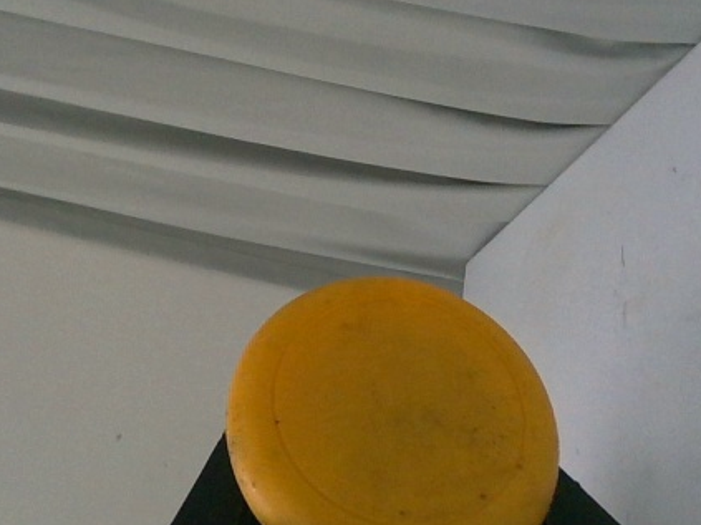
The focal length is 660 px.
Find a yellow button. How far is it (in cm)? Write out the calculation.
Pixel: (393, 433)
Edges: (227, 438), (555, 438)
Apparent size = 555 − 227 = 328 px
Physical size ≈ 3.6 cm
Distance from the camera = focal length × physical size ÷ apparent size = 660 × 3.6 ÷ 328 = 7.2 cm
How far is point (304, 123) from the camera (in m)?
0.619
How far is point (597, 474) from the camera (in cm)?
51.1
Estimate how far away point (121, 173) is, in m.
0.764
